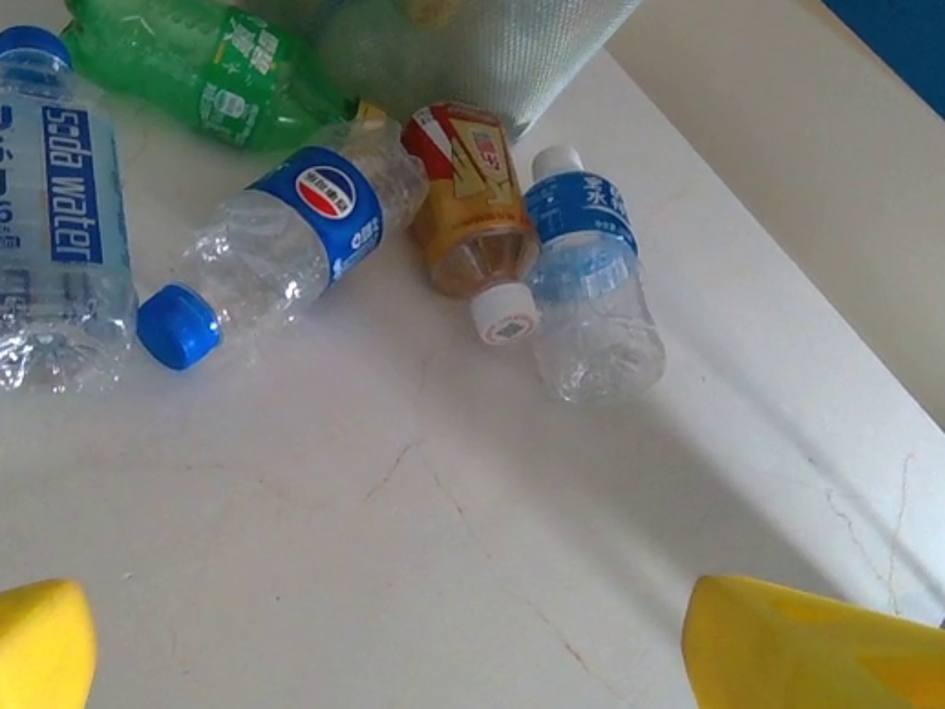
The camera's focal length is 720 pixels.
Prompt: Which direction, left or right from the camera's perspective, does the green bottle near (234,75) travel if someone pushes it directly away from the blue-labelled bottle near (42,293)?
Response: right

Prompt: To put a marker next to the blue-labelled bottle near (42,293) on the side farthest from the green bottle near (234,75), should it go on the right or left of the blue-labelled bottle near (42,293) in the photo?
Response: left

